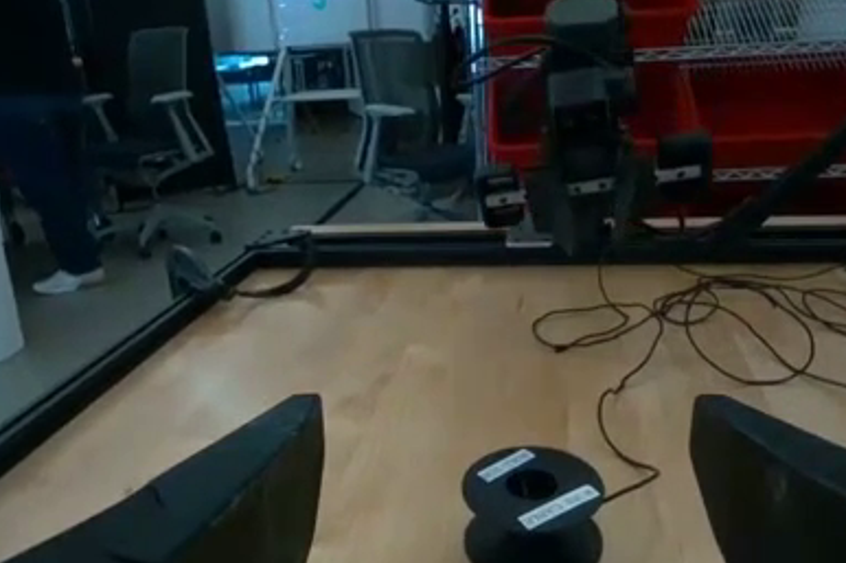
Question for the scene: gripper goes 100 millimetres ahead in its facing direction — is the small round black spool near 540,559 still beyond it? Yes
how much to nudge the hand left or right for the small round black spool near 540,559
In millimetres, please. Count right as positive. +29
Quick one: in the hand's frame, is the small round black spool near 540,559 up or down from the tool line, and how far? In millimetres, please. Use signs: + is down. +169
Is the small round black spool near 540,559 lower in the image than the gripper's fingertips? Yes
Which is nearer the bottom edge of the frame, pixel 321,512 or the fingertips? Pixel 321,512
